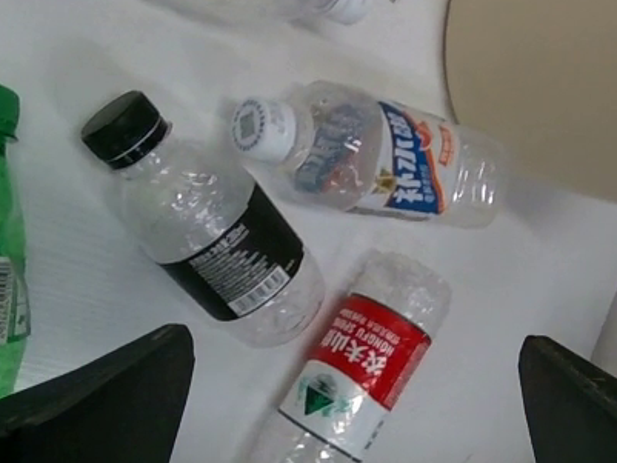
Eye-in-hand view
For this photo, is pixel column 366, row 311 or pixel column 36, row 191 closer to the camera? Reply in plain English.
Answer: Pixel column 36, row 191 sits closer.
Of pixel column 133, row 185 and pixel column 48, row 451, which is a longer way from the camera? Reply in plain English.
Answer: Pixel column 133, row 185 is the more distant one.
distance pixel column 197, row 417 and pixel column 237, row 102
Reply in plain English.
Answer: Somewhere around 7.0 inches.
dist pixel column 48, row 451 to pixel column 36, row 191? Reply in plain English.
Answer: Roughly 8.0 inches.
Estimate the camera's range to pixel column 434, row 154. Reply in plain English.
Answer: The camera is 13.2 inches from pixel column 434, row 154.
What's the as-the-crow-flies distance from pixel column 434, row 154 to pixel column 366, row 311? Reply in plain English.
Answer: About 4.2 inches.
